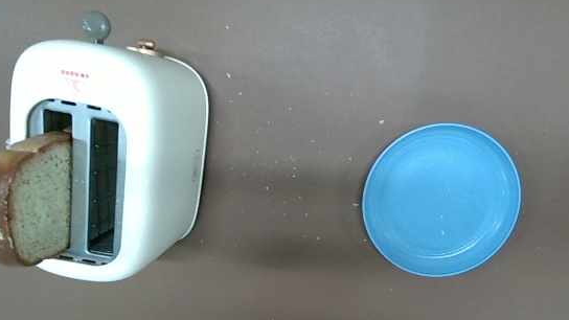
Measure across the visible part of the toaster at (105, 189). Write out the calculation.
Physical size ≈ 21.5 cm
Endpoints: (102, 280), (112, 47)
Apparent size = √((112 − 102)² + (280 − 47)²) = 233 px
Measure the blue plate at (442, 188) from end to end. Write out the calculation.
Physical size ≈ 19.7 cm
Endpoints: (363, 199), (520, 199)
Apparent size = 520 − 363 = 157 px
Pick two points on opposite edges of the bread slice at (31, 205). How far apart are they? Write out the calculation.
Physical size ≈ 10.6 cm
Endpoints: (31, 137), (31, 265)
Apparent size = 265 − 137 = 128 px
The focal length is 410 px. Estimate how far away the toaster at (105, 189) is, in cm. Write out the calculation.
Distance = focal length × physical size / apparent size = 410 × 21.5 / 233 = 37.8 cm
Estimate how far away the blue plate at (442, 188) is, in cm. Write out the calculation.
Distance = focal length × physical size / apparent size = 410 × 19.7 / 157 = 51.4 cm
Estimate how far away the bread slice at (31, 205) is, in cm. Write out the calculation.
Distance = focal length × physical size / apparent size = 410 × 10.6 / 128 = 34.0 cm
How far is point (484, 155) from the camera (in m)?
0.503
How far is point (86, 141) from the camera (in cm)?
36.1
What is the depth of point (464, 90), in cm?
49.5
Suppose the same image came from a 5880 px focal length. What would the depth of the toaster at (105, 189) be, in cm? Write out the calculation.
Distance = focal length × physical size / apparent size = 5880 × 21.5 / 233 = 542.6 cm
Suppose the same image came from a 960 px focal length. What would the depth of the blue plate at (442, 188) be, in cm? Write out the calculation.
Distance = focal length × physical size / apparent size = 960 × 19.7 / 157 = 120.5 cm
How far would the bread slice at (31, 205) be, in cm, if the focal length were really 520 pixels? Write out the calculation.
Distance = focal length × physical size / apparent size = 520 × 10.6 / 128 = 43.1 cm
